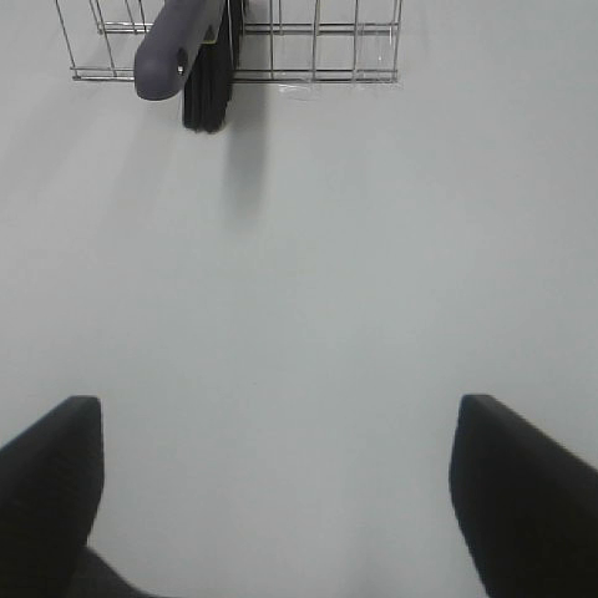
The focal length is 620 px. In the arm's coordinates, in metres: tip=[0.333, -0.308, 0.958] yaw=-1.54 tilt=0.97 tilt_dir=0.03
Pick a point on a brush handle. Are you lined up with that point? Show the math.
Brush handle: pixel (183, 24)
Going straight down, the gripper lands: below the picture
Gap right in the picture ≈ -0.051 m
Gap up in the picture ≈ 0.305 m
Picture right, in the arm's axes = (cos(yaw), sin(yaw)) = (cos(-1.54), sin(-1.54)) = (0.031, -1.000)
Picture up, in the arm's axes = (-sin(yaw), cos(yaw)) = (1.000, 0.031)
Move = gap right · picture right + gap up · picture up = -0.051 · (0.031, -1.000) + 0.305 · (1.000, 0.031) = (0.303, 0.060) m
Goal = tip + move = (0.333, -0.308) + (0.303, 0.060) = (0.636, -0.248) m
Distance to move = √(0.303² + 0.060²) = 0.309 m
Lined up (within 0.02 m)? 0.309 ≥ 0.02, so no
